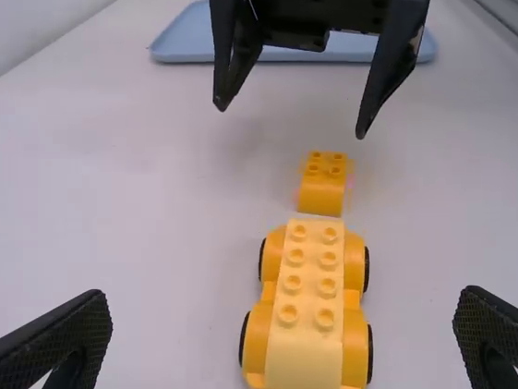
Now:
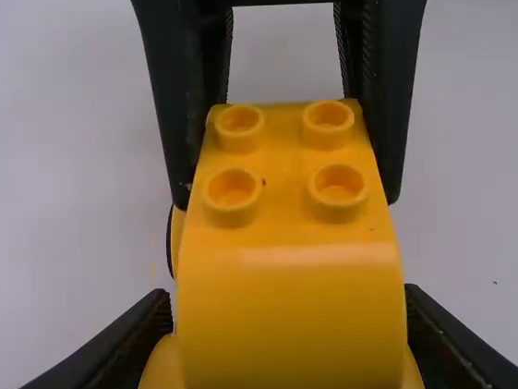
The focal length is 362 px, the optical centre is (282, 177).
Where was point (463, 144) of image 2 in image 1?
[433, 218]
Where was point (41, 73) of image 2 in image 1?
[172, 152]
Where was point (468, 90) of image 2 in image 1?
[443, 183]
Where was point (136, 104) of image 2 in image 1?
[232, 178]
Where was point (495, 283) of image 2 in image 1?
[435, 298]
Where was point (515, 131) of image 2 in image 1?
[468, 212]
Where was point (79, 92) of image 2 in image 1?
[197, 167]
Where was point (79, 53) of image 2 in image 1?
[194, 140]
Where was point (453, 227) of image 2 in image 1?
[417, 267]
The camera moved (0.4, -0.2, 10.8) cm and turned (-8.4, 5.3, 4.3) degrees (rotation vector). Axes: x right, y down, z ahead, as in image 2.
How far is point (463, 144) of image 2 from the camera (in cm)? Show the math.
Same point in image 1: (433, 218)
Lens distortion: small
With the camera's turn undone = (433, 218) rotated by (8.4, -5.3, -4.3) degrees = (395, 155)
Shift in x = 395 - 463 = -68 px
Pixels from centre = 395 - 282 = 113 px
Depth = (focal length * move right - pixels from centre * move ahead) / shift = (362 * 0.4 - 113 * 10.8) / (-68) = (144.8 - 1220.4) / (-68) = -1075.6 / (-68) = 15.8 cm
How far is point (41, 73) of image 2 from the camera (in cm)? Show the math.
Same point in image 1: (172, 152)
Lens distortion: small
With the camera's turn undone = (172, 152) rotated by (8.4, -5.3, -4.3) degrees = (128, 106)
Shift in x = 128 - 41 = 87 px
Pixels from centre = 128 - 282 = -154 px
Depth = (focal length * move right - pixels from centre * move ahead) / shift = (362 * 0.4 - (-154) * 10.8) / 87 = (144.8 - (-1663.2)) / 87 = 1808 / 87 = 20.8 cm
